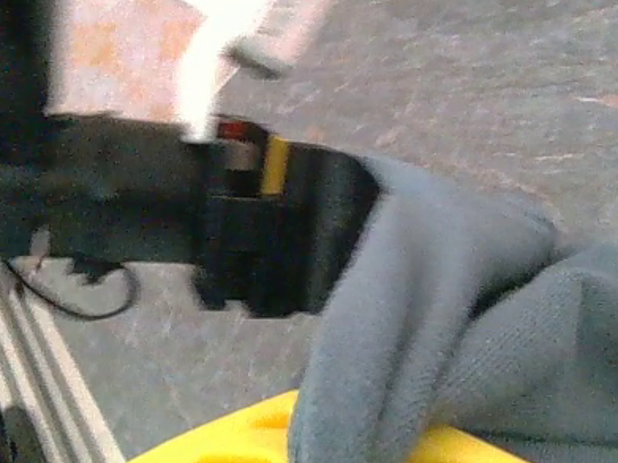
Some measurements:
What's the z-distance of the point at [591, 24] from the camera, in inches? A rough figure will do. 17
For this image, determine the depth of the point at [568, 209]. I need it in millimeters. 367
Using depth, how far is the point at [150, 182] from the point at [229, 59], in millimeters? 59
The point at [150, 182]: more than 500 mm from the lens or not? no
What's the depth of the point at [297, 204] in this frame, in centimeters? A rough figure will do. 22
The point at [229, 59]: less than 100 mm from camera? no
